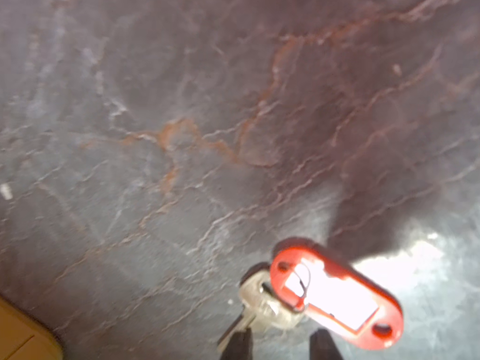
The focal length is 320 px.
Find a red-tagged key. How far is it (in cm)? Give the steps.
Position in the image: (317, 284)
Endpoints: (274, 259), (401, 334)
Size in pixels = sqrt((401 - 274)**2 + (334 - 259)**2) = 147 px
Actual size ~ 5.0 cm
Depth = focal length * actual size / size in pixels = 320 * 5.0 / 147 = 10.9 cm
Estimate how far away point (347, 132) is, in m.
0.090
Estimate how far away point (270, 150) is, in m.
0.099
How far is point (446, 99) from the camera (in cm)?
8.0
